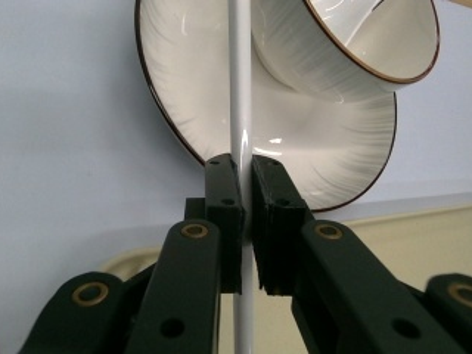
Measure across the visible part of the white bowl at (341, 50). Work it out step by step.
Actual span ≈ 9.9 cm
Edge pixels: (258, 50), (437, 50)
Span in pixels = 437 - 258 = 179 px
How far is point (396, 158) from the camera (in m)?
0.259
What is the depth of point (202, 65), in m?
0.187
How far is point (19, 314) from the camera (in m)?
0.132
